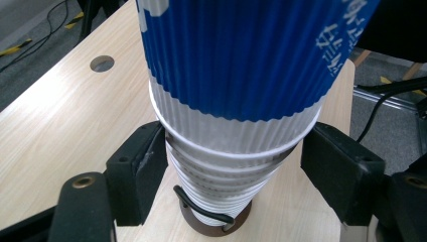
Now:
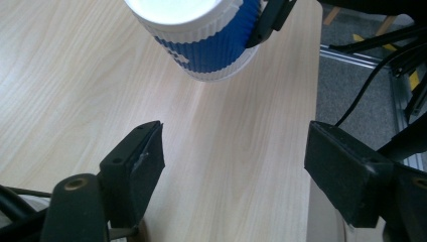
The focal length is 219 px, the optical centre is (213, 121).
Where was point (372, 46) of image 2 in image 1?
[399, 89]
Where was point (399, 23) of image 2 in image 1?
[426, 70]
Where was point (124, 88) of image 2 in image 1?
hidden
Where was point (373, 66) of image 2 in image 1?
[399, 106]
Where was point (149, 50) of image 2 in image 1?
hidden
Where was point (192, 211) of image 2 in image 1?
[274, 184]
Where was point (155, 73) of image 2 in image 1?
hidden
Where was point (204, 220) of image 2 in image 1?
[281, 190]
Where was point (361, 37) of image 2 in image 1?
[388, 80]
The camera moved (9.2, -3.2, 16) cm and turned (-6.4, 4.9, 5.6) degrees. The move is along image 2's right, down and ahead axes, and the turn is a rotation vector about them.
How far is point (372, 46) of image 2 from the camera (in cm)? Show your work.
In image 1: (399, 89)
Lens distortion: small
Without the rotation = (399, 89) rotated by (6.4, -4.9, -5.6) degrees = (368, 50)
Shift in x = 368 - 372 = -4 px, too small to triangulate
Estimated depth ~ 109.8 cm
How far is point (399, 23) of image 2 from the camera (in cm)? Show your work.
In image 1: (426, 70)
Lens distortion: small
Without the rotation = (426, 70) rotated by (6.4, -4.9, -5.6) degrees = (392, 29)
Shift in x = 392 - 399 = -7 px, too small to triangulate
Estimated depth ~ 123.1 cm
